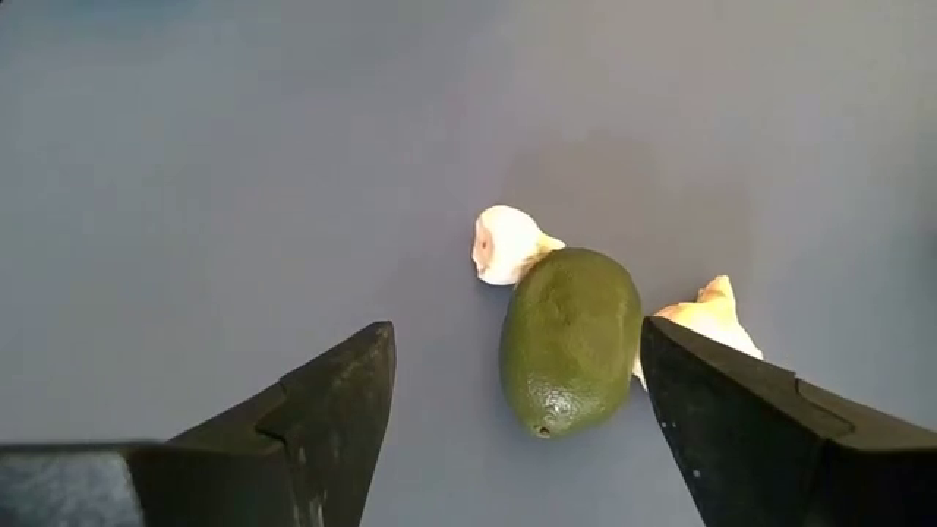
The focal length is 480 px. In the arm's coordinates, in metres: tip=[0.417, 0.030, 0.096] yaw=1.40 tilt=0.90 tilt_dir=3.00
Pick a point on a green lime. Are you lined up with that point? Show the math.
Green lime: at (570, 340)
Spot straight below the gripper: (506, 412)
Offset right in the image ~ 0.021 m
Offset up in the image ~ 0.018 m
Image right, in the arm's axes = (cos(yaw), sin(yaw)) = (cos(1.40), sin(1.40)) = (0.170, 0.985)
Image up, in the arm's axes = (-sin(yaw), cos(yaw)) = (-0.985, 0.170)
Move = offset right * image right + offset up * image up = 0.021 * (0.170, 0.985) + 0.018 * (-0.985, 0.170) = (-0.014, 0.024) m
Goal = tip + move = (0.417, 0.030) + (-0.014, 0.024) = (0.403, 0.054) m
Length of the move = sqrt((-0.014)**2 + 0.024**2) = 0.028 m
Lined up (within 0.02 m)? 0.028 >= 0.02, so no
